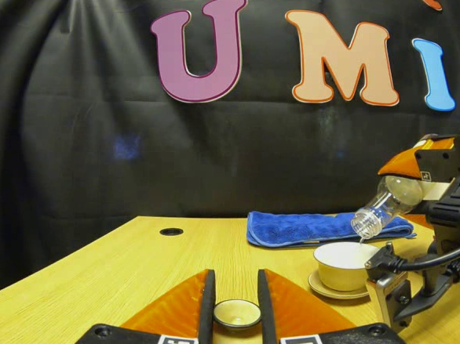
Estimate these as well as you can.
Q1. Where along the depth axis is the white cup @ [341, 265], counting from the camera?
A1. approx. 22.7 cm

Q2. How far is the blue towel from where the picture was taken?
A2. approx. 44.5 cm

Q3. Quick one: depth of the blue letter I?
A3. approx. 59.1 cm

